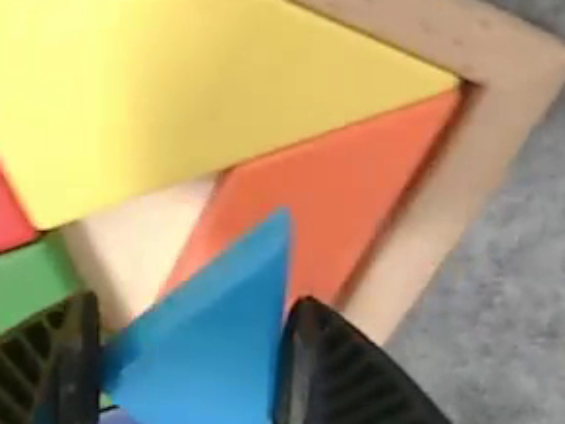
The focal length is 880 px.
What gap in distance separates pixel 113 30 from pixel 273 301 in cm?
4.6

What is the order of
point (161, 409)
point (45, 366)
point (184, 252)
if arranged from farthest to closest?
point (184, 252) → point (161, 409) → point (45, 366)

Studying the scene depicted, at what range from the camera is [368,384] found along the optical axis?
0.111 m

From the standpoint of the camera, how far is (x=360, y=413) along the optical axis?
0.107 meters

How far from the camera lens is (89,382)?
0.391 feet

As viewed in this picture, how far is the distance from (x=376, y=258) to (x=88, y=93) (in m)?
0.056

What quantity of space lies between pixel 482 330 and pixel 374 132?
0.053 metres

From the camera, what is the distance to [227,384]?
5.16 inches

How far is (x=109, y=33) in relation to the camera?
0.420ft

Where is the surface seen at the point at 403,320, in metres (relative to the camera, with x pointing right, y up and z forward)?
(0.022, -0.020, 0.171)

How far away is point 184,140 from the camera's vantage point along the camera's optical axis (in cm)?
13.8

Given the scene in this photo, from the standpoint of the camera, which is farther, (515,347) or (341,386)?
(515,347)

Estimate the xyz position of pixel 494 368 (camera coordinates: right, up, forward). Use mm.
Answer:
(40, -30, 179)

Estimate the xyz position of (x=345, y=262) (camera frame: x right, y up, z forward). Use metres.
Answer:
(0.011, -0.009, 0.153)

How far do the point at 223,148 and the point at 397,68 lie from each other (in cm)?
2.9

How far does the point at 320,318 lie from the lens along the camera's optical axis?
0.125 meters

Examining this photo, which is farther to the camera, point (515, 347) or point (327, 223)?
point (515, 347)

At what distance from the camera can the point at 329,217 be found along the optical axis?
14.9 centimetres

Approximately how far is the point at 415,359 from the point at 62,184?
0.078m

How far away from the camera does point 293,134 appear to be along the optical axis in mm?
140

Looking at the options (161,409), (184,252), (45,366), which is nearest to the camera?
(45,366)

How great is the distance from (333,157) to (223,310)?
0.034 metres
